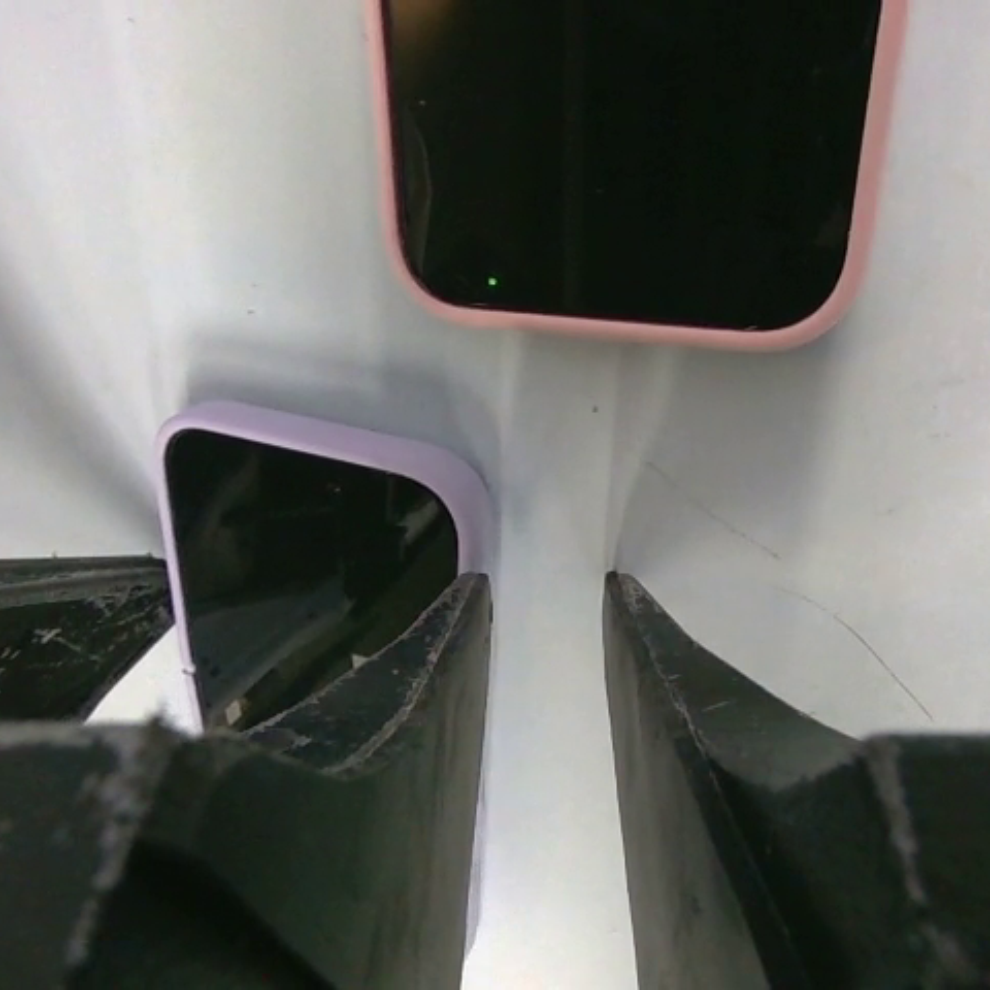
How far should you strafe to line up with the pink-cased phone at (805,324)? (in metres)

0.038 metres to the right

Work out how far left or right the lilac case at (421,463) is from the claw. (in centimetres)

2.2 centimetres to the left

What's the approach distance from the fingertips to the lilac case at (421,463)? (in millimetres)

approximately 21 millimetres

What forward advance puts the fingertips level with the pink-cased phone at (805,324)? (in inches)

approximately 0.3 inches

